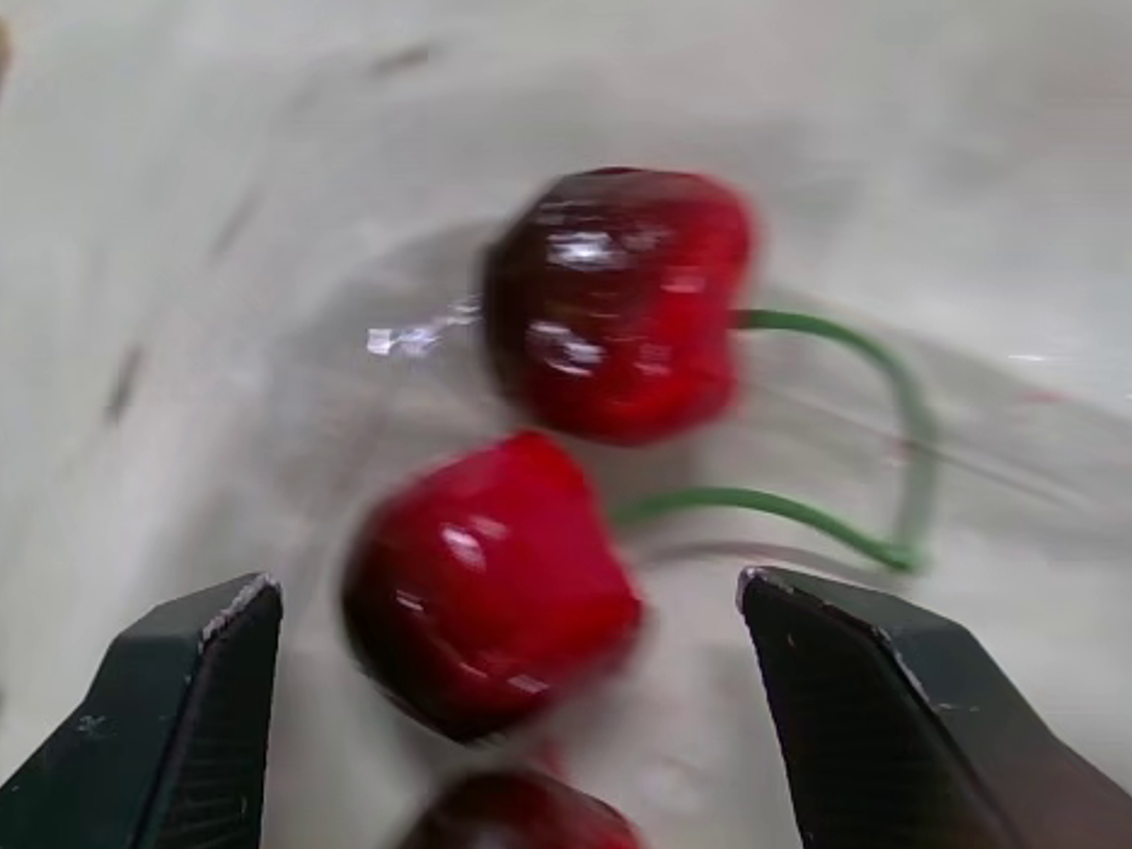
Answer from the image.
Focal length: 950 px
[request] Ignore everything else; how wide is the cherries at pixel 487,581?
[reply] 2.9 centimeters
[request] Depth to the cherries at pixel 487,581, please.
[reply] 9.2 centimeters
